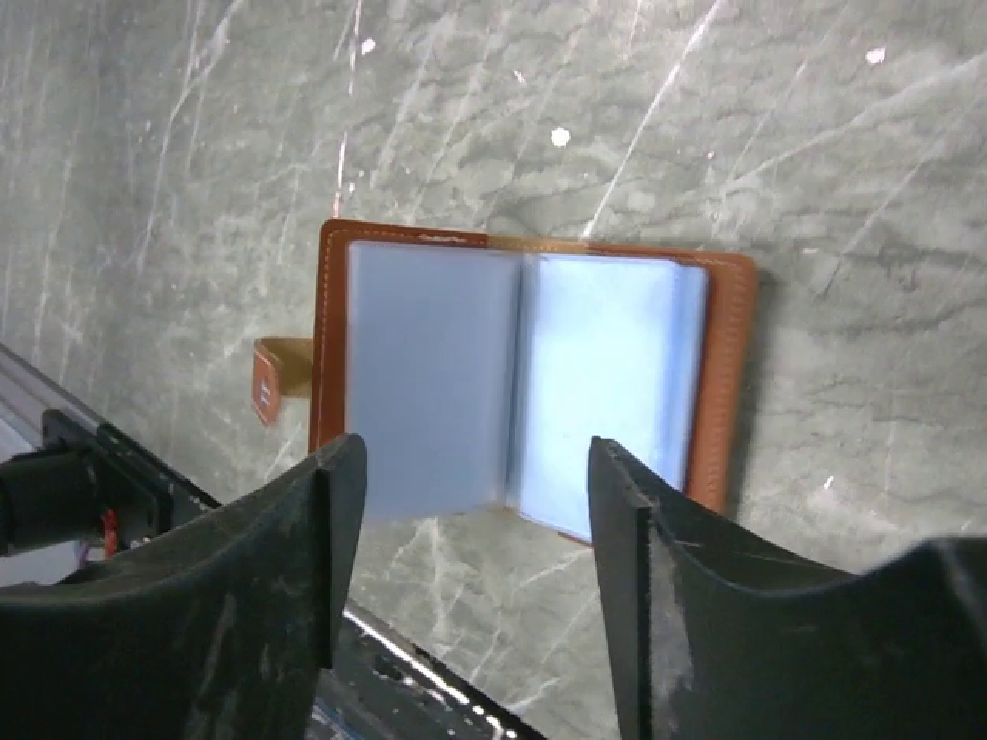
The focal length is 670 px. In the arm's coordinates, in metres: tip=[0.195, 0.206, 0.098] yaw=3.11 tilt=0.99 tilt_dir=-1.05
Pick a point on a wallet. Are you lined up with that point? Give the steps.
Wallet: pixel (506, 343)
Where the gripper would land if lowered vertically: (640, 411)
Error right in the picture ≈ -0.051 m
Error up in the picture ≈ 0.020 m
Picture right, in the arm's axes = (cos(yaw), sin(yaw)) = (cos(3.11), sin(3.11)) = (-1.000, 0.032)
Picture up, in the arm's axes = (-sin(yaw), cos(yaw)) = (-0.032, -1.000)
Move = error right × picture right + error up × picture up = -0.051 × (-1.000, 0.032) + 0.020 × (-0.032, -1.000) = (0.050, -0.022) m
Target = tip + move = (0.195, 0.206) + (0.050, -0.022) = (0.245, 0.184) m
Length of the move = √(0.050² + (-0.022)²) = 0.055 m
Lined up (within 0.02 m)? 0.055 ≥ 0.02, so no
